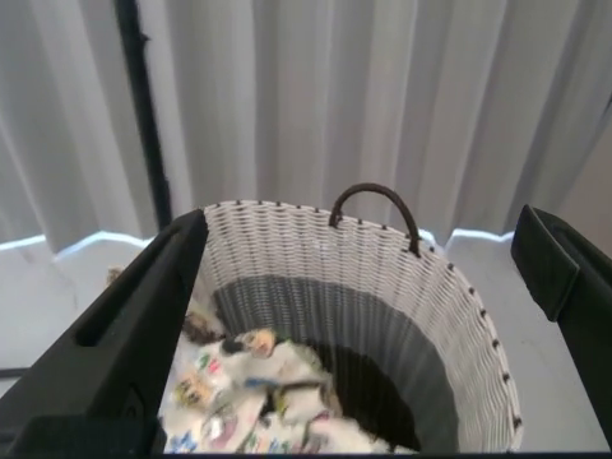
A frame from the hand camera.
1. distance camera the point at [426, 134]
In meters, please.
1.155 m
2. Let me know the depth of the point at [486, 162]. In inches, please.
47.8 in
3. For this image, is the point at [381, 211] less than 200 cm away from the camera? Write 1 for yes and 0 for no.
1
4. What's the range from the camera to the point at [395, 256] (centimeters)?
61.1 cm
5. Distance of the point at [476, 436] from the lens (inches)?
17.7 in
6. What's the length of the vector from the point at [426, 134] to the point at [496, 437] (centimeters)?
90.5 cm
